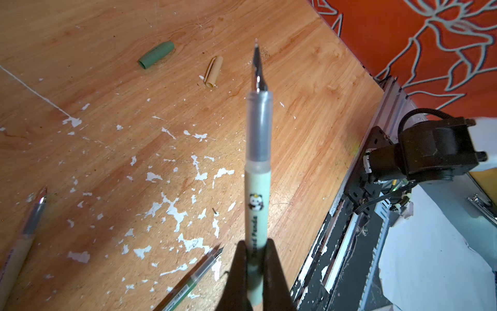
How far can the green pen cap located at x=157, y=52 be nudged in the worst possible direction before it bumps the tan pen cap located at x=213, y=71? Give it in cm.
6 cm
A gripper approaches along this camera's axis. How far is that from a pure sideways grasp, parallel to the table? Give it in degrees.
65 deg
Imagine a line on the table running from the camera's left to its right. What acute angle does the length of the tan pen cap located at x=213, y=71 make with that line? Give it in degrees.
77 deg
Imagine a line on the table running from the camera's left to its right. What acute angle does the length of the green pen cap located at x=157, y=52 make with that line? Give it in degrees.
55 deg
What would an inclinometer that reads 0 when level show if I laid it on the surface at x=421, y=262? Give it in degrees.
0 deg
